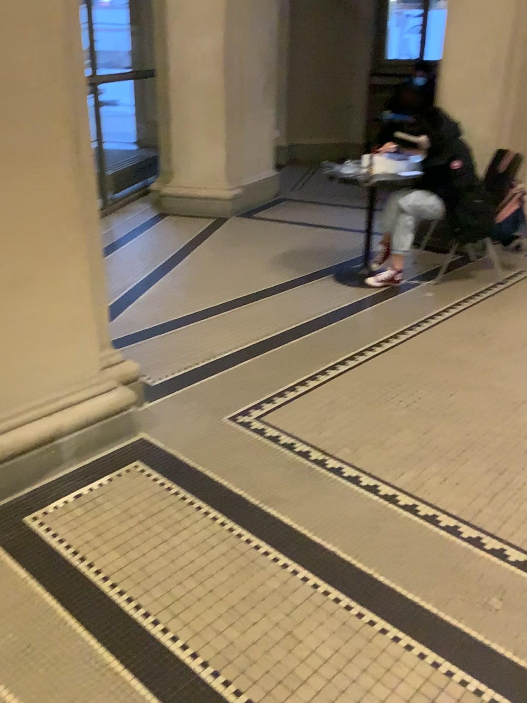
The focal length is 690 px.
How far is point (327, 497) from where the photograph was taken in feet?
8.00

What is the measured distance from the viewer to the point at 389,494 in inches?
96.9

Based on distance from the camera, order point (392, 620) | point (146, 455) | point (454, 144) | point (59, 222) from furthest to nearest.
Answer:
point (454, 144) → point (146, 455) → point (59, 222) → point (392, 620)

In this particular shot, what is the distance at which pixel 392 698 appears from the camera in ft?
5.57

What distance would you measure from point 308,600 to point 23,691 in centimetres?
79

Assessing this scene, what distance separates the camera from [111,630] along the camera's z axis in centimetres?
186

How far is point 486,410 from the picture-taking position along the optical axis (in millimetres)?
3035

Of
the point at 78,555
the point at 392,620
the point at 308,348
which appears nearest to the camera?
the point at 392,620

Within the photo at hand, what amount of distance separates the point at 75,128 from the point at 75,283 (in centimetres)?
54

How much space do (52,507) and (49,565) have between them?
0.96ft

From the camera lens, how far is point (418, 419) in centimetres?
295

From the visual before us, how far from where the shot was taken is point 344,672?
5.77 feet

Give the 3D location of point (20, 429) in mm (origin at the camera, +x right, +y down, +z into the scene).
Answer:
(-858, 275, 2411)

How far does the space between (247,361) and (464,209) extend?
6.26 ft

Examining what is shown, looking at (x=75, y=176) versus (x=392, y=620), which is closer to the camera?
(x=392, y=620)

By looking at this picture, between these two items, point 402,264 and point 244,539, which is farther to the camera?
point 402,264

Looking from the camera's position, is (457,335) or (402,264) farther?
(402,264)

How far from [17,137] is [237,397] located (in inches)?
57.4

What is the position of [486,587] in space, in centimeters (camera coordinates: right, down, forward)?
(66, 70, 204)

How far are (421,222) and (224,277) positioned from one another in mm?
1337

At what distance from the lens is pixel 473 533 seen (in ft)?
7.45

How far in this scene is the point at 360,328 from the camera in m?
3.85

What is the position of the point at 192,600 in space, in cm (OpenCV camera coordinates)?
(-21, 72, 197)
